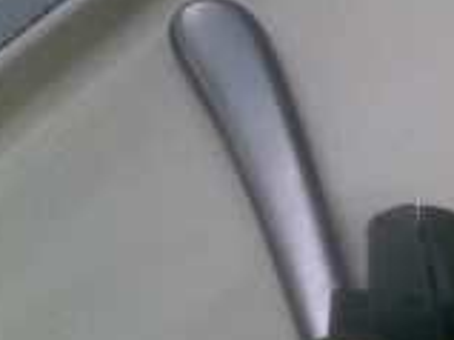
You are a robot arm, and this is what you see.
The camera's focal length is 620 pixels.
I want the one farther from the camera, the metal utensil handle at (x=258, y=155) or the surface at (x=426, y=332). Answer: The metal utensil handle at (x=258, y=155)
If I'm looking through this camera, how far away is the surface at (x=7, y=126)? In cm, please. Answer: About 13.5cm
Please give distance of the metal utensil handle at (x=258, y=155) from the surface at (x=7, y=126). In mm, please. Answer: About 51mm
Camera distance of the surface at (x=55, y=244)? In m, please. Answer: About 0.126m
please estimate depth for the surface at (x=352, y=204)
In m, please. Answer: About 0.117m
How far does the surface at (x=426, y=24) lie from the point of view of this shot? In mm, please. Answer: About 129mm
